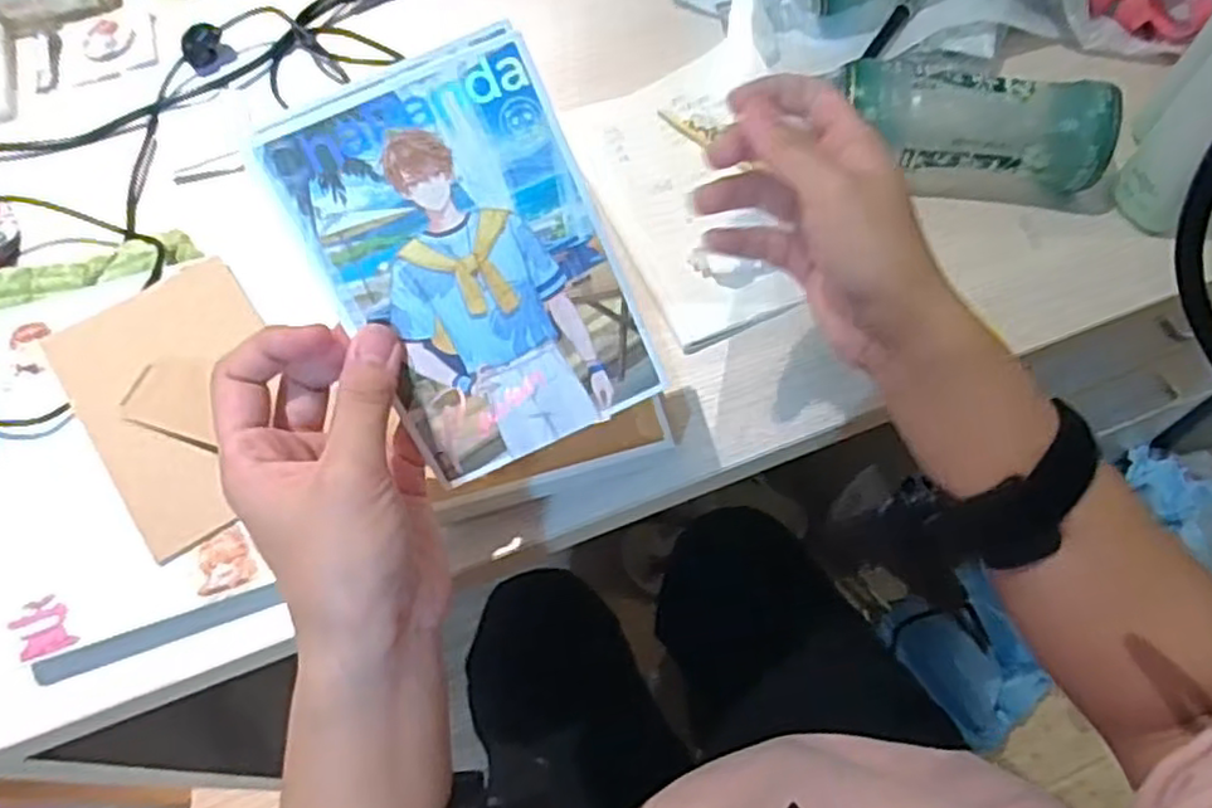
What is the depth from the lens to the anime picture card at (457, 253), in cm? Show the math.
Opposite edges: (377, 77), (544, 449)
True span across the view: about 15.3 cm
Apparent span = sqrt((544 - 377)^2 + (449 - 77)^2) = 408 px
Focal length: about 800 px
Distance from the camera = focal length * true span / apparent span = 800 * 15.3 / 408 = 30.0 cm
